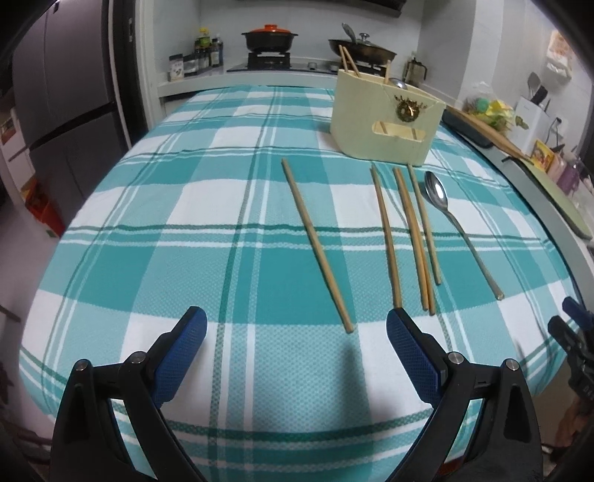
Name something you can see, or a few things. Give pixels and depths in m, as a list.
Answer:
- cream utensil holder [386,119]: 0.270 m
- teal checked tablecloth [149,223]: 0.208 m
- metal spoon [437,192]: 0.259 m

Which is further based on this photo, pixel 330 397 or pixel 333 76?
pixel 333 76

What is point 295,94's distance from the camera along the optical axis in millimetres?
581

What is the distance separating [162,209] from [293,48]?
1.274 m

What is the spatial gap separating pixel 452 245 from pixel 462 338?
0.114 metres

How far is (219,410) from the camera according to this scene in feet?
0.353

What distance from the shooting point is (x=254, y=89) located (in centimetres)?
61.0

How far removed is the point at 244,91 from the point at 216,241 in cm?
62.9

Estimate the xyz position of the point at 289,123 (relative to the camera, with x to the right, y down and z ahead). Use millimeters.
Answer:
(-12, -238, 402)

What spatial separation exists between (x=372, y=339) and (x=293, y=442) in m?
0.089

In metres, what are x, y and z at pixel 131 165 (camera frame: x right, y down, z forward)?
(-0.267, -0.131, 0.288)

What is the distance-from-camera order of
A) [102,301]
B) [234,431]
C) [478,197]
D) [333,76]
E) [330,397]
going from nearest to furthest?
[234,431] → [330,397] → [102,301] → [478,197] → [333,76]

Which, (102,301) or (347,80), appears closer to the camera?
(102,301)

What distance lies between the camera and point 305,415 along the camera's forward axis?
0.363 feet

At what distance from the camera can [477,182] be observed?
0.340 metres

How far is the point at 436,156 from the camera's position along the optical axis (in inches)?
14.92

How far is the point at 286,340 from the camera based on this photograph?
0.476 ft

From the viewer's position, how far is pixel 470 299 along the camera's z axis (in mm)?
171
